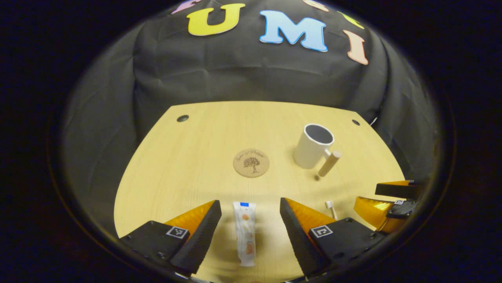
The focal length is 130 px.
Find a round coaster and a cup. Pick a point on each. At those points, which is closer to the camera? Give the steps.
Round coaster: pixel (251, 162), depth ≈ 32.8 cm
Cup: pixel (311, 142), depth ≈ 26.6 cm
Compare the depths: 26.6 < 32.8
Closer: cup
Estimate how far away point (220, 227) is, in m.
0.201
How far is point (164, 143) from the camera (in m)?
0.382
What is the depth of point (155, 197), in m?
0.230
